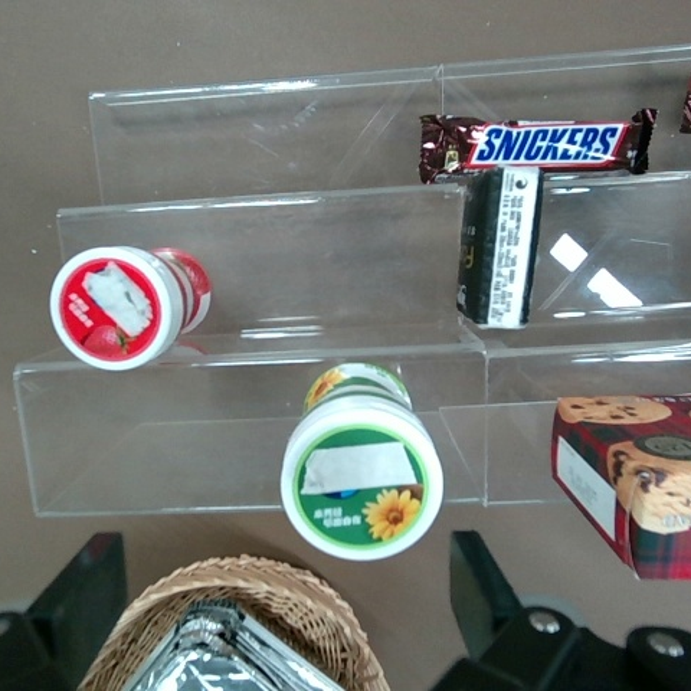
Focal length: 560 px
How distant is the cookie box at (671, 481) from the gripper fingertips? Give it in cm.

12.7

Report the horizontal and vertical correction that brings the gripper in line with the green gum. Give it in cm. Use signs: + is right and down.

[2.1, -0.6]

the red-lidded bottle less than 30 cm from the end effector fingertips

Yes.

Tell me how much farther the gripper must advance to line up with the green gum. Give it in cm.

3.1

